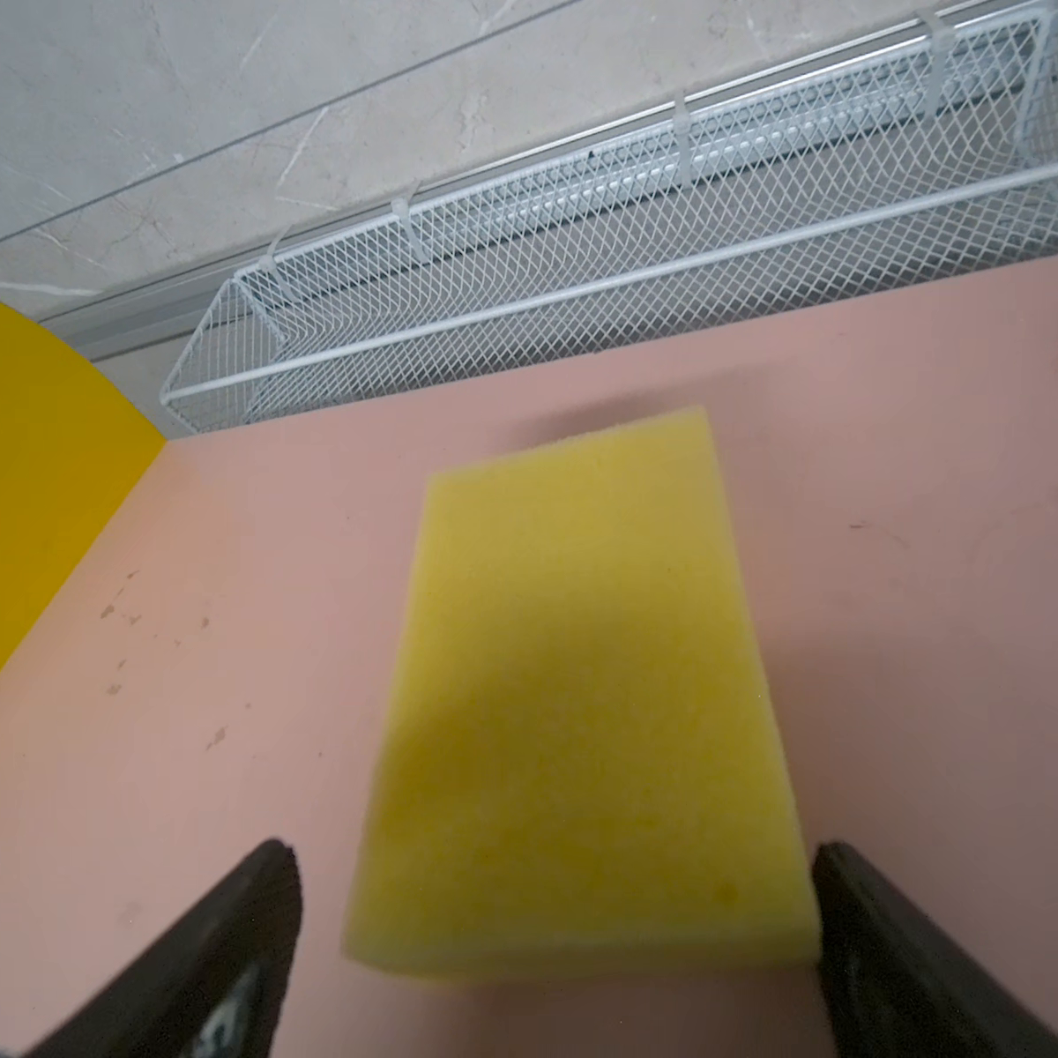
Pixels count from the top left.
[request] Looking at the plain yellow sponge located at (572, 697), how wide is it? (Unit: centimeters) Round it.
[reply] 7cm.
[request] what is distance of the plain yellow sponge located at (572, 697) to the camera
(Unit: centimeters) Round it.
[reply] 10cm.
